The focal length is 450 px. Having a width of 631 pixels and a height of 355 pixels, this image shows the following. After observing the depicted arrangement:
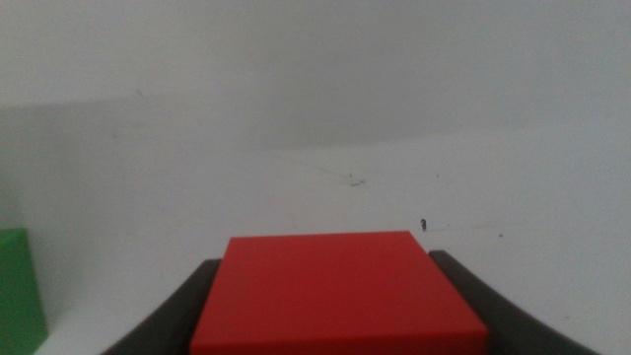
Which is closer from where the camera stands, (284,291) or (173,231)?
(284,291)

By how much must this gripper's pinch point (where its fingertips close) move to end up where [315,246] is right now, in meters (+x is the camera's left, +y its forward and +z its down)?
(0.005, 0.009, -0.009)

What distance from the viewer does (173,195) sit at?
0.171 meters

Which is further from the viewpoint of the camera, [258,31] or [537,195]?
[537,195]

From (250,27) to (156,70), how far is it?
0.124ft

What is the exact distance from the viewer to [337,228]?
17.9 cm

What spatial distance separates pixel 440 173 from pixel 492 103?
0.112 ft

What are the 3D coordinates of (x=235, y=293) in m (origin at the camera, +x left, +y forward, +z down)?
(0.019, 0.098, 0.025)

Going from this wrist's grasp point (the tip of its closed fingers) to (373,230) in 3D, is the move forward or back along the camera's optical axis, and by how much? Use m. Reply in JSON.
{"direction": "forward", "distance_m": 0.063}

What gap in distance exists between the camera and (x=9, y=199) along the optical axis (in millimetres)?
165

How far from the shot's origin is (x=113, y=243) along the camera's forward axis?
17.2cm

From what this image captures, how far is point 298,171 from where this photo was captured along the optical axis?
17.3 centimetres

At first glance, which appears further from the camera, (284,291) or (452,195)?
(452,195)

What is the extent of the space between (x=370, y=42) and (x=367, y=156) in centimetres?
4.3

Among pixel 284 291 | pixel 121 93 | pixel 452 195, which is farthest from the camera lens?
pixel 452 195

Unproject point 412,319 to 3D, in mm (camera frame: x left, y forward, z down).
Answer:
(-19, 91, 28)

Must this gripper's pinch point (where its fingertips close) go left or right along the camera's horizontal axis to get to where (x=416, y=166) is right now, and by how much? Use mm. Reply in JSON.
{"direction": "right", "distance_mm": 35}

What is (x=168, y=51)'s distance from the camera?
0.161m

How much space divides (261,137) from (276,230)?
0.037 metres

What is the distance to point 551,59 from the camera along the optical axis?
0.177 meters

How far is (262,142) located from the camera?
0.170 meters

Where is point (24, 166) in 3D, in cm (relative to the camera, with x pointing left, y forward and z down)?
(10.8, 16.4, -0.5)

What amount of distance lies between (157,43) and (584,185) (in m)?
0.179

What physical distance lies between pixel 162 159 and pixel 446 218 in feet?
0.377

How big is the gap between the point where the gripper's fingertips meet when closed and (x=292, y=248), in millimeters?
18

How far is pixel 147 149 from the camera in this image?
0.167 meters

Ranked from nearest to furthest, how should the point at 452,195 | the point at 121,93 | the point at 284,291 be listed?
1. the point at 284,291
2. the point at 121,93
3. the point at 452,195
